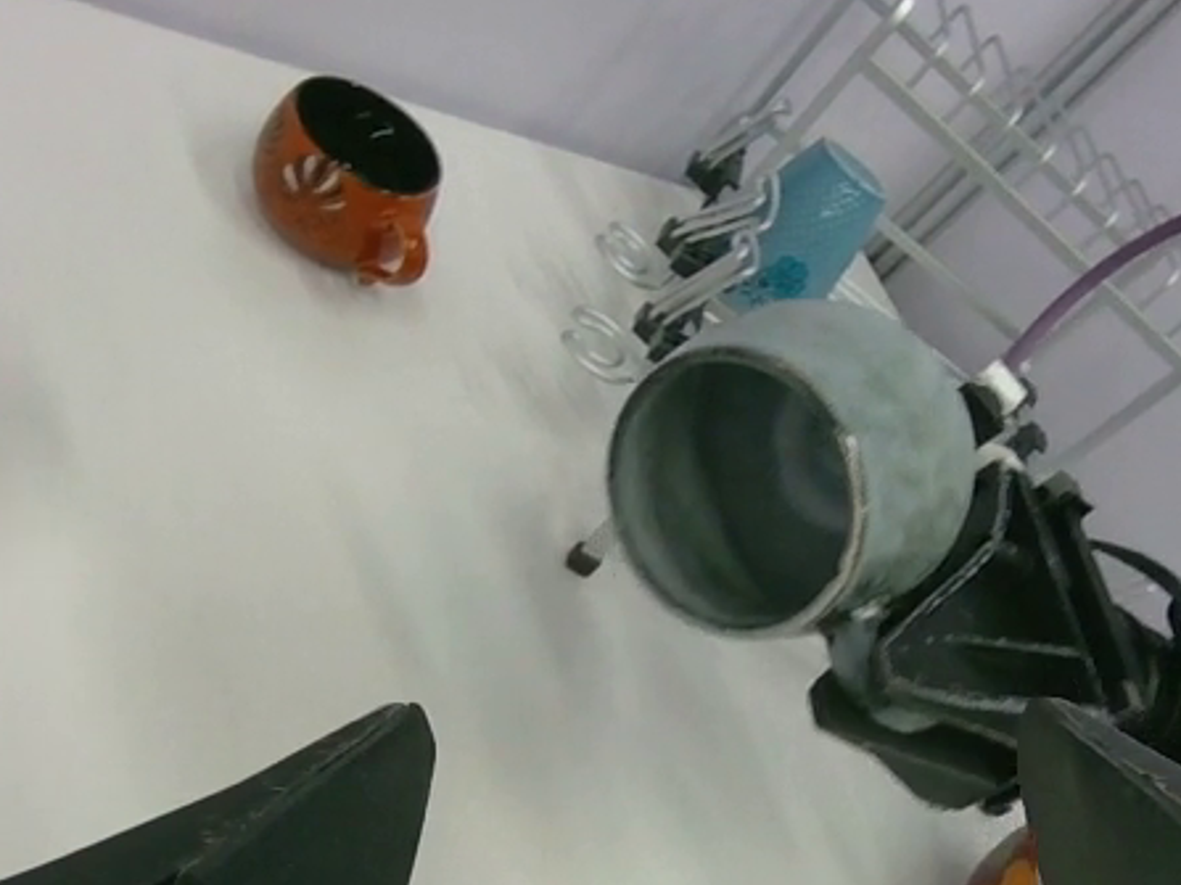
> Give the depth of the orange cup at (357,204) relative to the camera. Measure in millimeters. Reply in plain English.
459 mm from the camera.
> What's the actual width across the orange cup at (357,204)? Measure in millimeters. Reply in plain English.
The orange cup at (357,204): about 79 mm.
